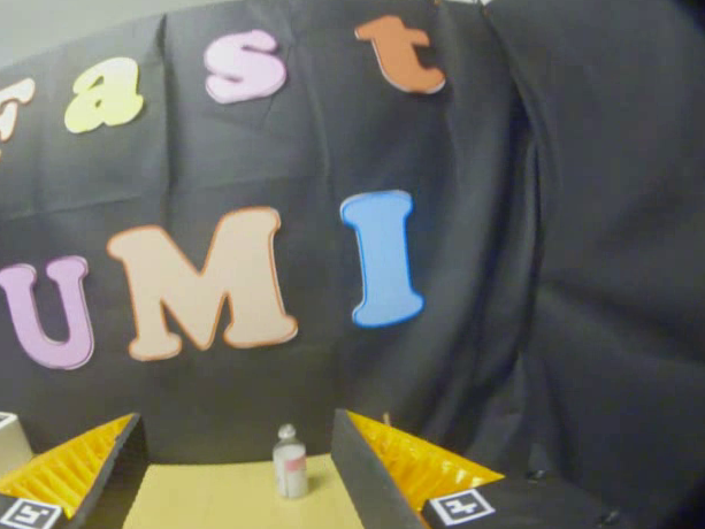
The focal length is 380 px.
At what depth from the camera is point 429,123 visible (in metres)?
0.798

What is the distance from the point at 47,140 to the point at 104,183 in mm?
228

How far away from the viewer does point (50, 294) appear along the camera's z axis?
0.619m

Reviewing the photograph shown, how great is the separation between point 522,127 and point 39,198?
1207mm

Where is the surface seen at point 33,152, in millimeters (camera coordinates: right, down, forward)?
(-735, -325, 603)

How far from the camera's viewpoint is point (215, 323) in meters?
0.707

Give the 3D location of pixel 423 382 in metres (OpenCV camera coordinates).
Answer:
(0.178, 0.297, 0.805)

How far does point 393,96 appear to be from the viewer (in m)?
0.782

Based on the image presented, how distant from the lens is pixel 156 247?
0.678 meters

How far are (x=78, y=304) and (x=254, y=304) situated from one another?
0.399m

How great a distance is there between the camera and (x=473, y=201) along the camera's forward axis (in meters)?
0.808

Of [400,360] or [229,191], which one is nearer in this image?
[229,191]

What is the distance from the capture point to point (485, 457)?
872 millimetres

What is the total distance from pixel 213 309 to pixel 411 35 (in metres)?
0.917

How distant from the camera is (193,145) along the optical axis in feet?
2.275

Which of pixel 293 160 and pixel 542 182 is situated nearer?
pixel 293 160

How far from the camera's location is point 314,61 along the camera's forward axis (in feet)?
2.453

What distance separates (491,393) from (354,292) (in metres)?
0.492

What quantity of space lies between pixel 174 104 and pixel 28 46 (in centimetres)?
69.7

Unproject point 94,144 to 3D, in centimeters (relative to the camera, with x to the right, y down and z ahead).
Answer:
(-55.7, -32.2, 64.3)
